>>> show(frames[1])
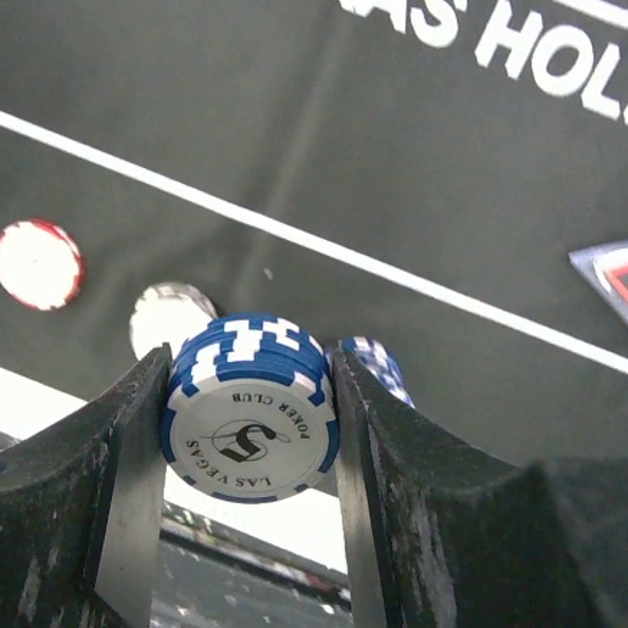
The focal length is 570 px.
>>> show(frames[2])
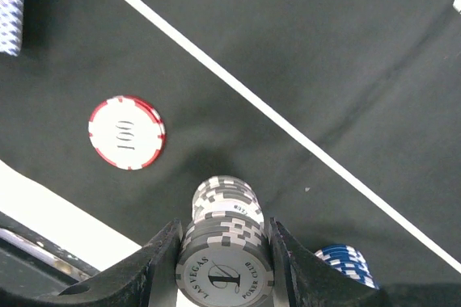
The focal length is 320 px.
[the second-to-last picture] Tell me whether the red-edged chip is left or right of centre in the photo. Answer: Left.
